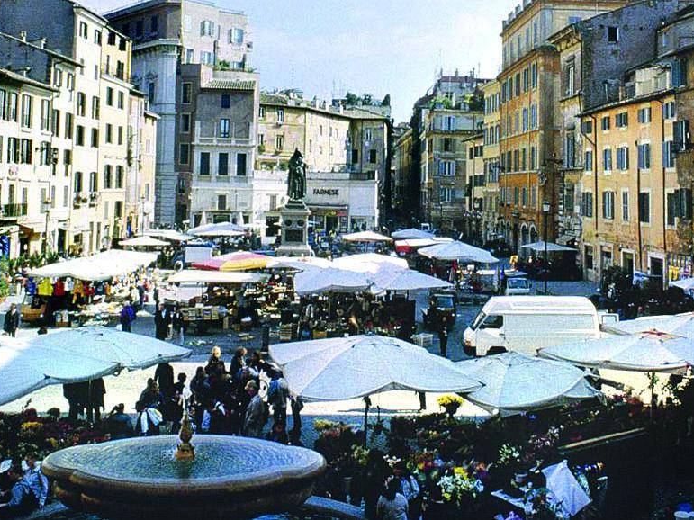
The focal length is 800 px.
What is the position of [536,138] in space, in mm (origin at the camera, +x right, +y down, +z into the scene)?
(13513, -8679, 56945)

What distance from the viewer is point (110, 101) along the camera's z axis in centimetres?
5918

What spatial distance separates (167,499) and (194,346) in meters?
17.1

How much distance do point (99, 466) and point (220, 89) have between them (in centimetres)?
6943

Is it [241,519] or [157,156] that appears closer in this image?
[241,519]

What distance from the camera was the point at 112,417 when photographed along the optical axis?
12.5 meters

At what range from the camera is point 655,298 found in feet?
95.6

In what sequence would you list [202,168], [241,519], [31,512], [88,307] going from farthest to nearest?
[202,168]
[88,307]
[31,512]
[241,519]

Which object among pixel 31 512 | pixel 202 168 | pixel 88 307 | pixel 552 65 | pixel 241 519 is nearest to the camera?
pixel 241 519

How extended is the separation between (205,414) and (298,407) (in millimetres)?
1662

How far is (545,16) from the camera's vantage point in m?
57.0

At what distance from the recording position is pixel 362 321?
25225mm

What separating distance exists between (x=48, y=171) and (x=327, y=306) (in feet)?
90.3

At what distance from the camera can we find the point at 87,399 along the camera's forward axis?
14681mm

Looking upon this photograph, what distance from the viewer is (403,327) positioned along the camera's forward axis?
929 inches

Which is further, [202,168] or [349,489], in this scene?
[202,168]

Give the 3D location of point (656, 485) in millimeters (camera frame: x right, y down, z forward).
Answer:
(4593, 3345, 11888)

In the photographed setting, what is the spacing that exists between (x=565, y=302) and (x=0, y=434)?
48.8ft

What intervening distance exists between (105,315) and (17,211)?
18.4m

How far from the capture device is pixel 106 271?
27188mm

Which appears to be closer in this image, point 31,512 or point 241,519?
point 241,519

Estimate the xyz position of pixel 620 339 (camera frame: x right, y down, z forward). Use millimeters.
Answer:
(4659, 1357, 13639)

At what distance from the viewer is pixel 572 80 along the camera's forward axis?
49669 millimetres
